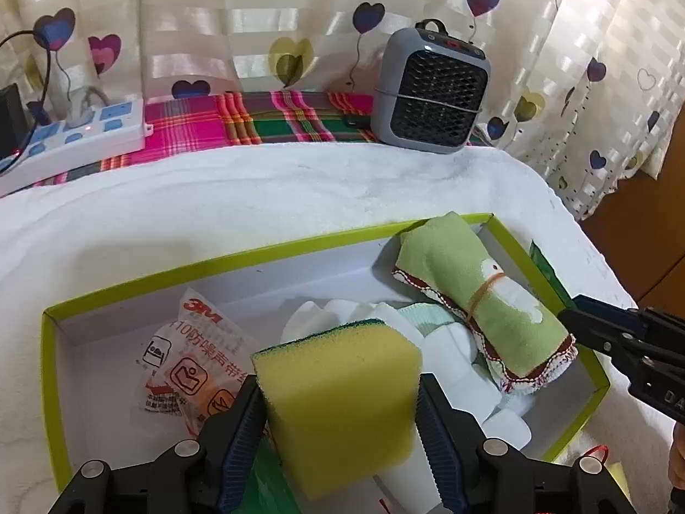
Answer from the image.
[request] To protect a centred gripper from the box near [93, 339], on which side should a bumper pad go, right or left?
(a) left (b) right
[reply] a
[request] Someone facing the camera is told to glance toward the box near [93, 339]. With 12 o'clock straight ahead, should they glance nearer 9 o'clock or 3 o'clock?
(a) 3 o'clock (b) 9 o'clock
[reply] a
